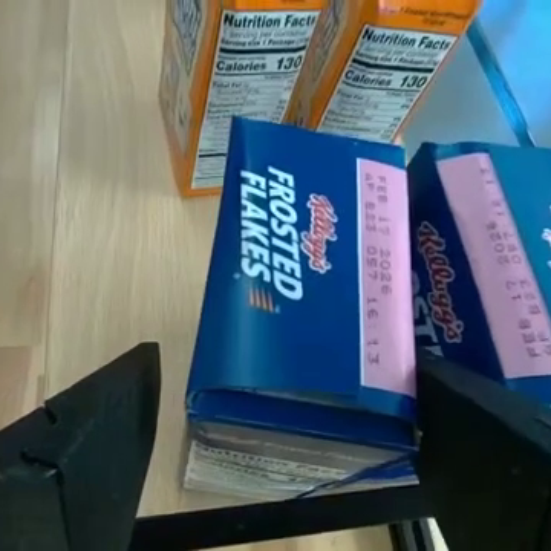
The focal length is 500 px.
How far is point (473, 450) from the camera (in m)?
0.07
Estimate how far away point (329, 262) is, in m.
0.10
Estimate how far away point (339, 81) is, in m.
0.19
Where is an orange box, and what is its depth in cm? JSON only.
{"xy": [234, 46], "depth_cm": 17.7}
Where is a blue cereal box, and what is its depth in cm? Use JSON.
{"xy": [300, 392], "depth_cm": 8.4}
